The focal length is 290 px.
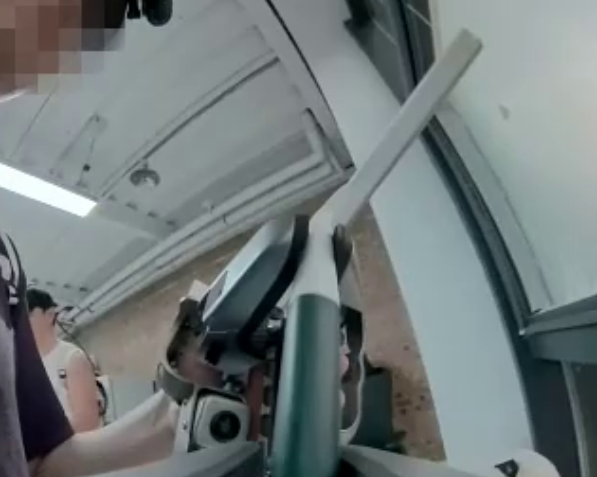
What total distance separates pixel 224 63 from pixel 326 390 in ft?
6.58

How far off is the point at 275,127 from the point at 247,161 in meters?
0.41

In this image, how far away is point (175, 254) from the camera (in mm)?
2628

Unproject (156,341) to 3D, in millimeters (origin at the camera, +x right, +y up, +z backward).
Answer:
(-1557, -1053, -2785)

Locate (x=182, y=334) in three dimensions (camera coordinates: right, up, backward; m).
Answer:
(-0.091, -0.071, -0.206)

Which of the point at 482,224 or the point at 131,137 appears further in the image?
the point at 131,137

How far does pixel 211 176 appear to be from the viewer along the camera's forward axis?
2536 mm

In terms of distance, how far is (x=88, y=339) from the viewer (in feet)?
11.21

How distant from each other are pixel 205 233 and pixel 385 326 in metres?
1.69

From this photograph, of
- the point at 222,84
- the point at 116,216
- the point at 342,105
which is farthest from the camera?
the point at 116,216

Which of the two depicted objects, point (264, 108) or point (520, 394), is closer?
point (520, 394)

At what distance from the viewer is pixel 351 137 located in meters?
1.11

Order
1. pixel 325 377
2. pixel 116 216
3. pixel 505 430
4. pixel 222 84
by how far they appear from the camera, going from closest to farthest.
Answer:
pixel 325 377 < pixel 505 430 < pixel 222 84 < pixel 116 216

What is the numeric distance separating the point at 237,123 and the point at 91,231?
6.011 feet

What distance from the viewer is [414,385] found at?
63.35 inches

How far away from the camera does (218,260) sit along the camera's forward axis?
9.036ft

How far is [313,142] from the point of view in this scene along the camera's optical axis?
2.11 meters

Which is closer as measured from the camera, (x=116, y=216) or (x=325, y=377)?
(x=325, y=377)

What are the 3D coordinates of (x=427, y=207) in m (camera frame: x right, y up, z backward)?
(0.409, 0.112, -0.895)

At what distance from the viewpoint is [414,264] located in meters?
0.86

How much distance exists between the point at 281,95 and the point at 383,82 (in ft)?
3.41

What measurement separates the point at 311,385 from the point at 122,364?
12.532 ft

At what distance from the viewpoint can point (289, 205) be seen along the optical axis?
2.50 meters
